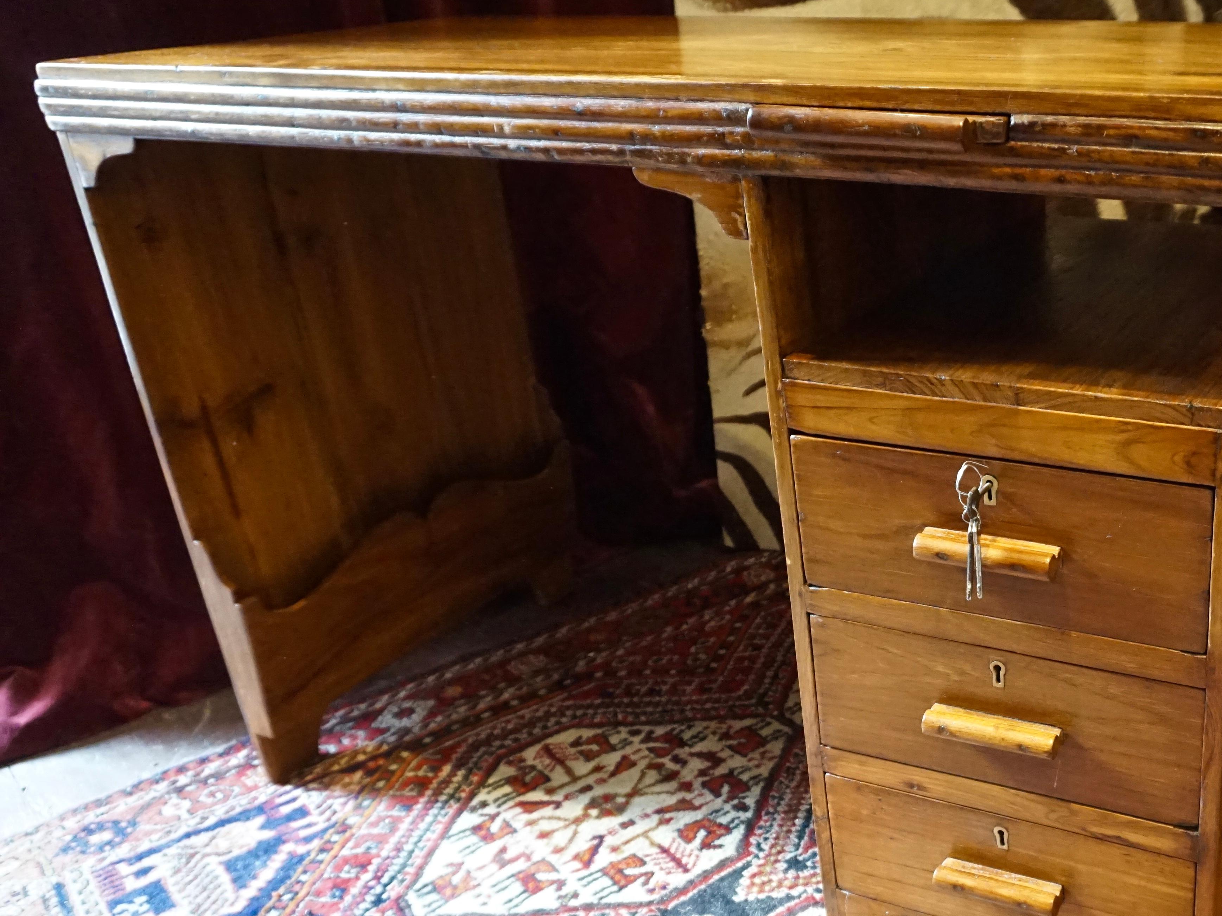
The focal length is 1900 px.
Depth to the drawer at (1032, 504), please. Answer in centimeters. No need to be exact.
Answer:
148 centimeters
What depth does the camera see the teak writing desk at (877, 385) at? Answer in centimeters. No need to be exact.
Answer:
149 centimeters
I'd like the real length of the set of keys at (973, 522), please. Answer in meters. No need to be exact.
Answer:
0.11 meters
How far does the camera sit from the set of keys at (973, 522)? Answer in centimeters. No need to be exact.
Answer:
149 centimeters
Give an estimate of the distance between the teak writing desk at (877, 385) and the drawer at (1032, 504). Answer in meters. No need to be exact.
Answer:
0.15 meters
